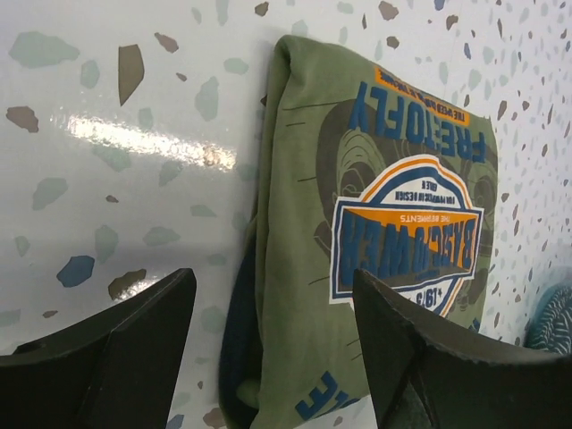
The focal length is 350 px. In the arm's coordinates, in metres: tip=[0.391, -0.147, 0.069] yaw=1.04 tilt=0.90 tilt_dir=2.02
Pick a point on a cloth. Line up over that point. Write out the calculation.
Cloth: at (378, 182)
Where the gripper would land: (218, 250)
Error right in the picture ≈ 0.094 m
Error up in the picture ≈ 0.037 m
Picture right, in the arm's axes = (cos(yaw), sin(yaw)) = (cos(1.04), sin(1.04)) = (0.506, 0.862)
Picture up, in the arm's axes = (-sin(yaw), cos(yaw)) = (-0.862, 0.506)
Move = error right × picture right + error up × picture up = 0.094 × (0.506, 0.862) + 0.037 × (-0.862, 0.506) = (0.016, 0.100) m
Goal = tip + move = (0.391, -0.147) + (0.016, 0.100) = (0.407, -0.047) m
Distance to move = √(0.016² + 0.100²) = 0.101 m
Already lined up (within 0.02 m)? 0.101 ≥ 0.02, so no
